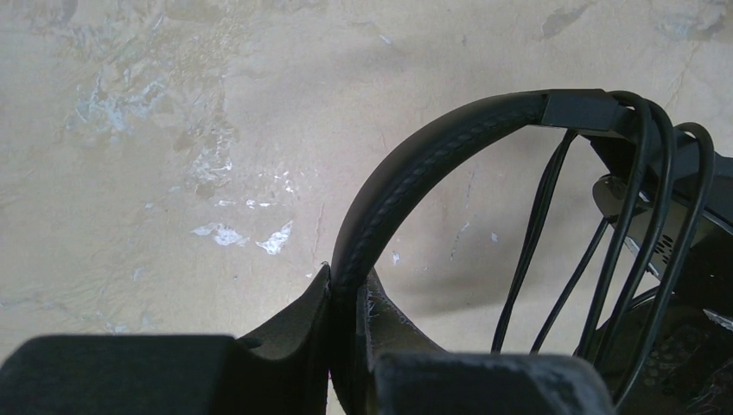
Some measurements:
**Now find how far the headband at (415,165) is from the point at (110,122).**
25.9 cm

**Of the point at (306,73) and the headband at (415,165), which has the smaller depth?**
the headband at (415,165)

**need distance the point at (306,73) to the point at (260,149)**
6.2 cm

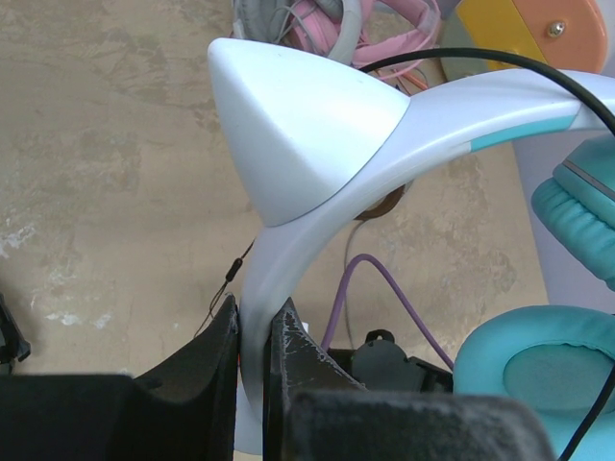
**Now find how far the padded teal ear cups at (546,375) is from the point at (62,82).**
58.4 cm

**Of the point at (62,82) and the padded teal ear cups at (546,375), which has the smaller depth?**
the padded teal ear cups at (546,375)

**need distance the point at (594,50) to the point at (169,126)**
60.3 cm

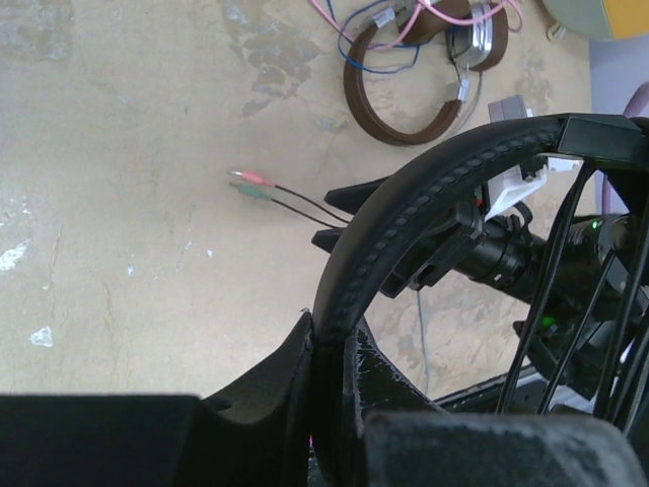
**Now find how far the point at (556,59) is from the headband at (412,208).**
68.3 cm

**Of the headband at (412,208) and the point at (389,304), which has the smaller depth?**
the headband at (412,208)

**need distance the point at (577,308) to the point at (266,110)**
34.2 cm

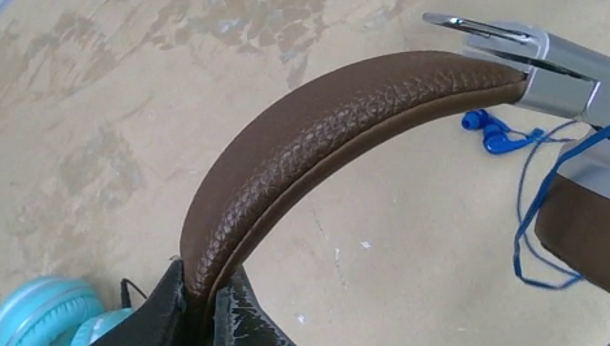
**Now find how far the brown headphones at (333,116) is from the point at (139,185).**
39.5 cm

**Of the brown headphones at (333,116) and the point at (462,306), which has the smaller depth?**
the brown headphones at (333,116)

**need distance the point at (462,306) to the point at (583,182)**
24.1 cm

